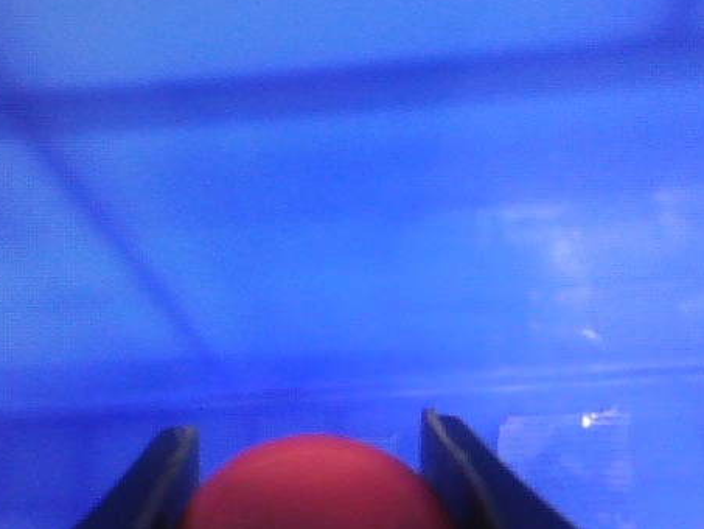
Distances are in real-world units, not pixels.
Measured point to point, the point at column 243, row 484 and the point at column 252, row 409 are 100 mm apart.
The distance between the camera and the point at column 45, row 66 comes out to 83 mm.
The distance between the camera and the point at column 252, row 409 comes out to 197 mm.
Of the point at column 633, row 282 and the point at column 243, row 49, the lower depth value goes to the point at column 243, row 49.
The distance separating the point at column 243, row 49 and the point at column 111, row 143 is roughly 25 mm.
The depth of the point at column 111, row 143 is 97 mm.
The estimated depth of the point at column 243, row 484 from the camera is 98 mm.
